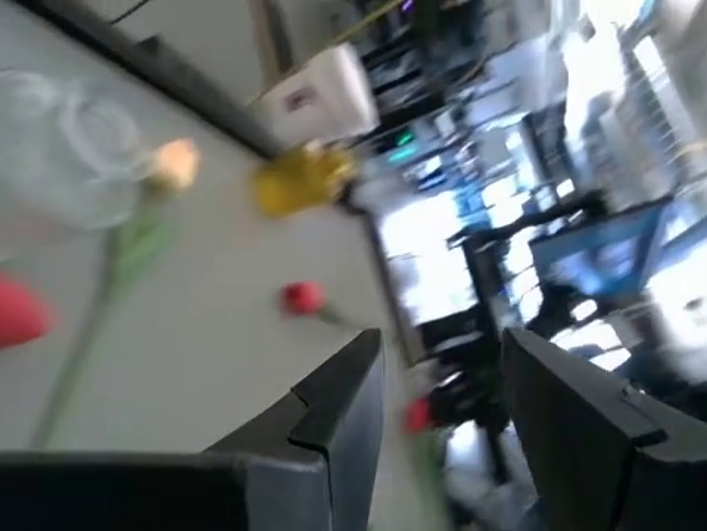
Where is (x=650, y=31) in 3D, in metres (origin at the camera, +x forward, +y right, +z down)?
(4.051, 2.666, -2.101)

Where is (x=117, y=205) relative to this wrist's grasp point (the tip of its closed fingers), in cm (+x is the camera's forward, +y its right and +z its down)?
(12.2, -12.9, -4.8)

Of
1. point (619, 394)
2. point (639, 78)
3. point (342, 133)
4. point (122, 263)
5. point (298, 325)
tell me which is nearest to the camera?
point (619, 394)

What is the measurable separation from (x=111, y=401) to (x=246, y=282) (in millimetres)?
188

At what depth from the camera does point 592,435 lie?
2.47 inches

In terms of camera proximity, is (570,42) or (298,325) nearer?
(298,325)

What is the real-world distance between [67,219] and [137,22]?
7.024ft

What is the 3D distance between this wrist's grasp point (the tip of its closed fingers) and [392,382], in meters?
0.629

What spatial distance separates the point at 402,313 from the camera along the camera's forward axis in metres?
0.857

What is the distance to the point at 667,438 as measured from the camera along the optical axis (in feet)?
0.180

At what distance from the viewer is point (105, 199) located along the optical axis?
222mm

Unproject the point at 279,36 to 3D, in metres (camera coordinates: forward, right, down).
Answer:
(3.492, -0.526, -1.646)

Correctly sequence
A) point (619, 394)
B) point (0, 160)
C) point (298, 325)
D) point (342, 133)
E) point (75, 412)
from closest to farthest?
point (619, 394)
point (0, 160)
point (75, 412)
point (298, 325)
point (342, 133)

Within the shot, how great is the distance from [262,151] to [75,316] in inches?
12.58

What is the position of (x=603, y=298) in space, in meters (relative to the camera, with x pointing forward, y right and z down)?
(0.823, 0.451, 0.060)

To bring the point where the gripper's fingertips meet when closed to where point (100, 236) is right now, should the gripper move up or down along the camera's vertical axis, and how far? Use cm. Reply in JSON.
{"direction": "up", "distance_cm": 3.8}

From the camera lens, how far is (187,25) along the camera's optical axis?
7.713 ft

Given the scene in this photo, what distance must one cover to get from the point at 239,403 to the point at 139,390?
0.321ft

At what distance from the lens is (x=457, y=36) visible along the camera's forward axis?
4195mm

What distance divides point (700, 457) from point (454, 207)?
5.541 m

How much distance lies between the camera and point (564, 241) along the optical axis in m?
1.246

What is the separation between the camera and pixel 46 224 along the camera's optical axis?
21.2cm

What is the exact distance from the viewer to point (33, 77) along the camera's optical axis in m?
0.214

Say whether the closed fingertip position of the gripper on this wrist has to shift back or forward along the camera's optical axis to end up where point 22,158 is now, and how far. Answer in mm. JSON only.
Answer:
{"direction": "forward", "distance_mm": 87}

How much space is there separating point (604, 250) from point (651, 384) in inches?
35.37

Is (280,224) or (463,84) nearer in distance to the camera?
(280,224)

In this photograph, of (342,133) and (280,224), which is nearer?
(280,224)
